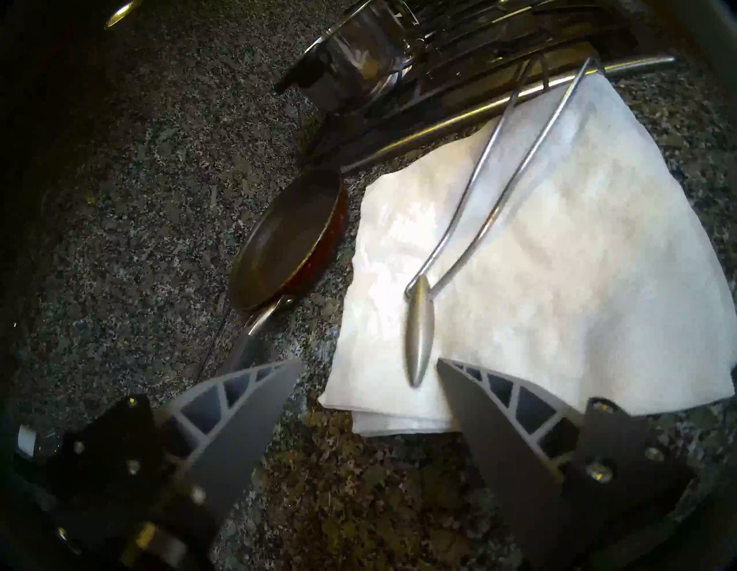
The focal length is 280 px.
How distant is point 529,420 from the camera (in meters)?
0.078

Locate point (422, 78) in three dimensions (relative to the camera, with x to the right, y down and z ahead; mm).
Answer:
(67, -255, 314)

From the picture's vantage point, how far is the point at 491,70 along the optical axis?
9.36 inches

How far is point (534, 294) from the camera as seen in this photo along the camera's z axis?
10.4 cm

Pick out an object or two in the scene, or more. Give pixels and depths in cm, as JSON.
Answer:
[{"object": "top napkin", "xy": [557, 278], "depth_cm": 10.0}]

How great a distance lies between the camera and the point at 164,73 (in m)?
0.348

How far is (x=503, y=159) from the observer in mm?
143

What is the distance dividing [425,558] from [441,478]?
0.042 metres

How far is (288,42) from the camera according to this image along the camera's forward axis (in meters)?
0.518

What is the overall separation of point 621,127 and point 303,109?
589 mm

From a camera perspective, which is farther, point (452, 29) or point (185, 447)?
point (452, 29)

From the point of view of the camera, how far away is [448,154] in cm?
17.7

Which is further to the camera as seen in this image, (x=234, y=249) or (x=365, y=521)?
(x=234, y=249)

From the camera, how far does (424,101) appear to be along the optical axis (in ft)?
0.939

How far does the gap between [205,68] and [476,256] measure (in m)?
0.550

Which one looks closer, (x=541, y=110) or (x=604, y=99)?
(x=604, y=99)

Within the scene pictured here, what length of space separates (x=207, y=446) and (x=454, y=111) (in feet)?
1.088

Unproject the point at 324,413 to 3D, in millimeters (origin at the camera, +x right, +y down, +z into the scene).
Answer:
(-33, 97, 208)
